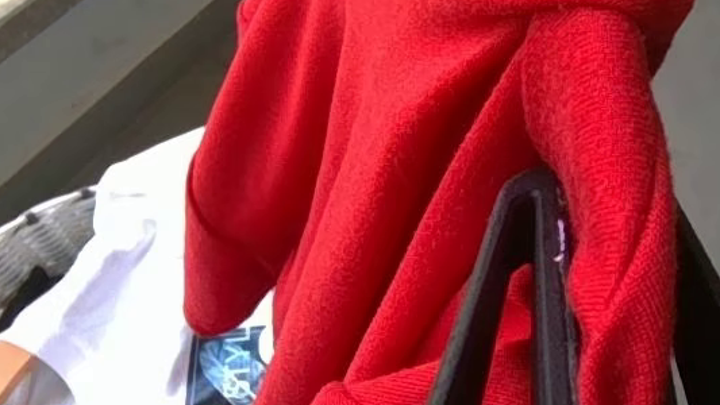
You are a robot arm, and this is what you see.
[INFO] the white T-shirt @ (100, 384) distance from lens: 66.0cm.
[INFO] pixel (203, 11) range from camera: 120.5cm.
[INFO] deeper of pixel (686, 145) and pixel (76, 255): Pixel (686, 145).
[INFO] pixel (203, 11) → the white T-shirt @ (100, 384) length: 66.4cm.
